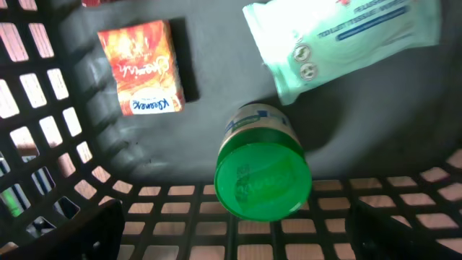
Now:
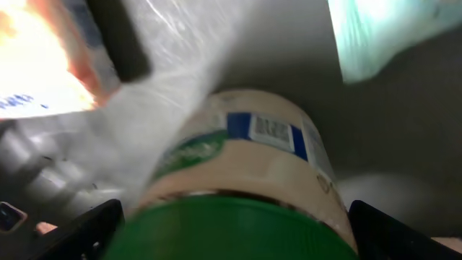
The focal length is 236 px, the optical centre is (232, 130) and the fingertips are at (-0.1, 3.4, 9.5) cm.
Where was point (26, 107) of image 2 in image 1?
[152, 109]
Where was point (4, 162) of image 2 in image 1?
[101, 144]
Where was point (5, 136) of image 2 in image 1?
[106, 128]
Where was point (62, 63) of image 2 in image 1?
[174, 91]
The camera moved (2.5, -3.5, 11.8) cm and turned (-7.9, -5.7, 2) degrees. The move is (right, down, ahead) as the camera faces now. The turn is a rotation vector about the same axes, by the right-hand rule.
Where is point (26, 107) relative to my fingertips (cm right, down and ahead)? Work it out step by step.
Same point in image 1: (152, 109)
Lens distortion: small
With the camera's turn undone = (152, 109) rotated by (7.9, 5.7, -2) degrees = (175, 79)
Disparity in x = 175 - 26 = 149 px
Pixels from centre = 175 - 232 = -57 px
Depth = (focal length × move right - pixels from centre × move ahead) / disparity = (236 × 2.5 - (-57) × 11.8) / 149 = (590 - (-672.6)) / 149 = 1262.6 / 149 = 8.5 cm
Right of the camera = (x - centre x) × depth / focal length = (26 - 232) × 8.5 / 236 = -7.4 cm
Down from the camera = (y - centre y) × depth / focal length = (107 - 130) × 8.5 / 236 = -0.8 cm
From the fingertips = (right, down, depth) - fingertips = (-7.4, -0.8, 8.5) - (-0.1, 3.4, 9.5) = (-7.3, -4.2, -1.0) cm
If I closed now, would that point be between the fingertips? no
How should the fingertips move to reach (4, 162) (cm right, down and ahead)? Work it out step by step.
Same point in image 1: (101, 144)
Lens distortion: small
With the camera's turn undone = (101, 144) rotated by (7.9, 5.7, -2) degrees = (130, 115)
Disparity in x = 130 - 4 = 126 px
Pixels from centre = 130 - 232 = -102 px
Depth = (focal length × move right - pixels from centre × move ahead) / disparity = (236 × 2.5 - (-102) × 11.8) / 126 = (590 - (-1203.6)) / 126 = 1793.6 / 126 = 14.2 cm
Right of the camera ≈ -13.9 cm
Down from the camera ≈ 1.9 cm
From the fingertips = (right, down, depth) - fingertips = (-13.9, 1.9, 14.2) - (-0.1, 3.4, 9.5) = (-13.8, -1.5, 4.7) cm
If I closed now, would that point be between the fingertips? no
